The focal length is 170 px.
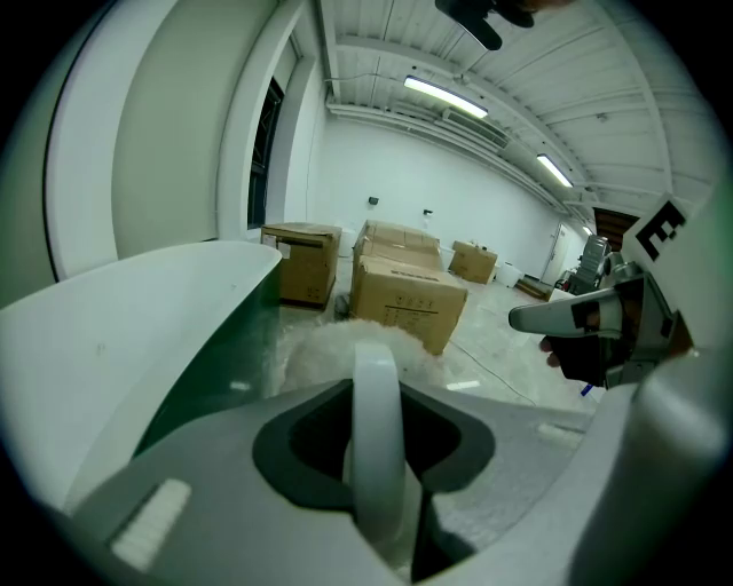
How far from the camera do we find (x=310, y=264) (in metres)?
1.04

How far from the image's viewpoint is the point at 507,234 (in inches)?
130.62

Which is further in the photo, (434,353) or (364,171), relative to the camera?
(364,171)

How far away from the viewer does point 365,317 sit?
824 millimetres

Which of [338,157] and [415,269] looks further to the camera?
[338,157]

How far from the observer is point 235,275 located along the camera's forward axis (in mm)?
613

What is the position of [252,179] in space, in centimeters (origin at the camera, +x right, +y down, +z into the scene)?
(-118.1, -123.9, 140.3)

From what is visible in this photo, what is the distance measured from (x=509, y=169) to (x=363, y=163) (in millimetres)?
2956

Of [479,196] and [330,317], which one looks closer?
[330,317]

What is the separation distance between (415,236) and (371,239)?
31.9 cm

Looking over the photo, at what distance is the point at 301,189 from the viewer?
2.01 metres

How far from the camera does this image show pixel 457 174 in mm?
2767

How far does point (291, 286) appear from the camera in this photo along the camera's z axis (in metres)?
1.11

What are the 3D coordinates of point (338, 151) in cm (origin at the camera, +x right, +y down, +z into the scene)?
(-49.9, -257.6, 249.7)

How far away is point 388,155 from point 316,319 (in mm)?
3185

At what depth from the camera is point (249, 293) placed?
0.776 ft

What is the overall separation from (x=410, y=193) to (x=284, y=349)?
3.29 metres

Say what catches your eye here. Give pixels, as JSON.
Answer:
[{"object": "white handle", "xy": [375, 424]}]
